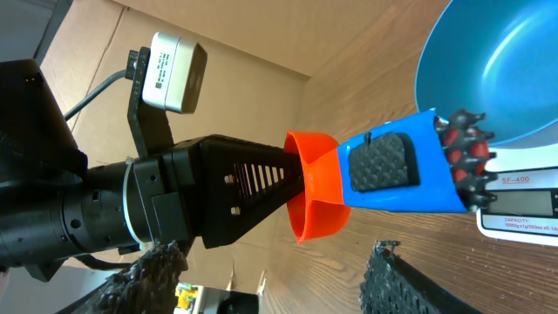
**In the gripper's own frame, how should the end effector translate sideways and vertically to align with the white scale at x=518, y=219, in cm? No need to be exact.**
21 centimeters to the right, 8 centimeters down.

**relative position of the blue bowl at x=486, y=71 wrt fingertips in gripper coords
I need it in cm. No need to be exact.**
21 centimeters to the right, 3 centimeters up, 22 centimeters forward.

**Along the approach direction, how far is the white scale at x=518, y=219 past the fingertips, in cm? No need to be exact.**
~13 centimeters.

